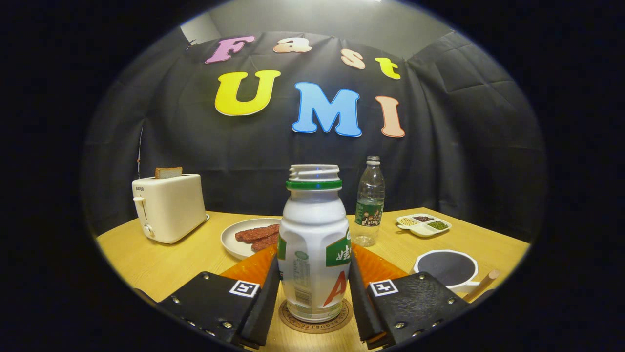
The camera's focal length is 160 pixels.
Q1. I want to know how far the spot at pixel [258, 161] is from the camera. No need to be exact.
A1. around 61 centimeters

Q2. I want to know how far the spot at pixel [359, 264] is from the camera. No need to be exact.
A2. around 10 centimeters

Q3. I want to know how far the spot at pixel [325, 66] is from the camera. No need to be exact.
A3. around 62 centimeters

